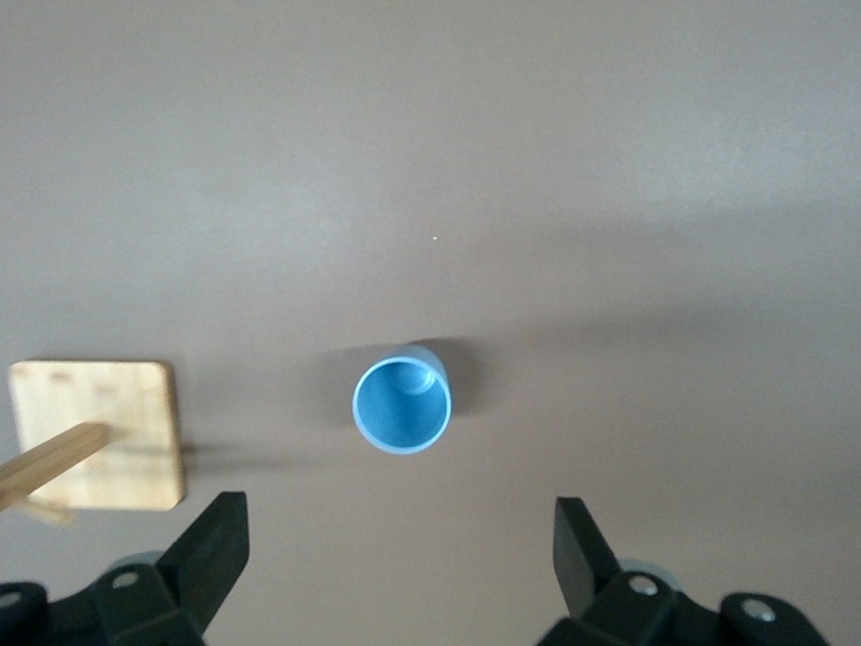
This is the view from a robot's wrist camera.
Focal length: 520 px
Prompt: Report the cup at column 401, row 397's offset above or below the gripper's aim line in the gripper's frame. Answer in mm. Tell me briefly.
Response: Shift 36 mm down.

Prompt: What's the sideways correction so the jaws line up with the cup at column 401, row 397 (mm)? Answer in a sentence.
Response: Compared with the fingertips, the cup at column 401, row 397 sits off to the side by 23 mm left.

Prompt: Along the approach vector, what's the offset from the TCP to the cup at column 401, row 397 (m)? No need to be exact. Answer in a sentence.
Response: The gripper's remaining advance to be level with the cup at column 401, row 397 is 0.35 m.

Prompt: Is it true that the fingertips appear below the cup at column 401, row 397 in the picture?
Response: Yes.

